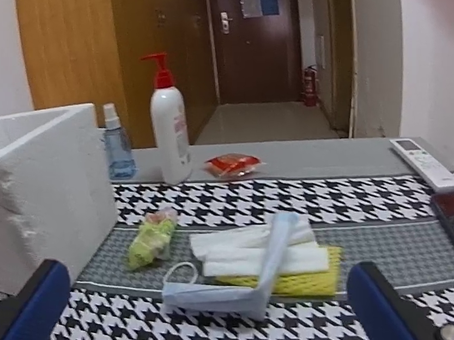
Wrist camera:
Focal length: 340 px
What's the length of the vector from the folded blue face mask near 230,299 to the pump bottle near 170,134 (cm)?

29.6 centimetres

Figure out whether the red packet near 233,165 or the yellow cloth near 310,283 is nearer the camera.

the yellow cloth

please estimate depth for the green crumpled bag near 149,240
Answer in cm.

33.8 centimetres

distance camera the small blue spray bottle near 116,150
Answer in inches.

21.7 inches

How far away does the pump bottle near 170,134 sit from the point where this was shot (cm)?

48.7 centimetres

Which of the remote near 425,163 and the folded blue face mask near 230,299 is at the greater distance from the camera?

the remote

